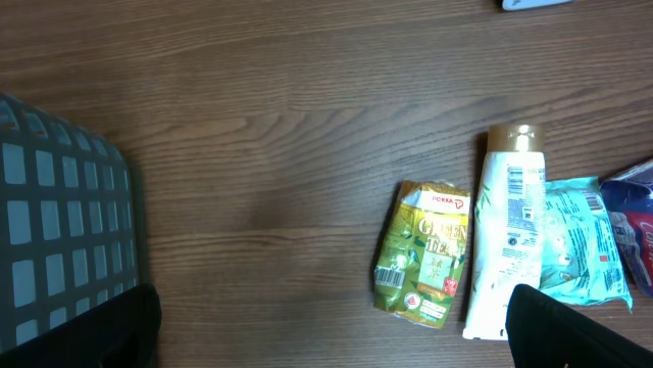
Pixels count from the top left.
[request] For someone opposite the camera, to bring the white tube closer to the purple pack, should I say move it to your right or left?
1. right 2. left
[reply] 2
[request] Which way would a fan aimed from the purple pack at the white tube push the air, right or left as seen by the camera?
1. right 2. left
[reply] 2
[request] In top-left-origin pixel coordinates, would checking whether the y of the purple pack is below the y of the green packet seen at [418, 270] numerically return true?
1. no 2. yes
[reply] 2
[request] If each object's y is its pixel distance from the top edge of the image, which is nearer zero, the green packet seen at [418, 270] or the purple pack?
1. the green packet 2. the purple pack
[reply] 2
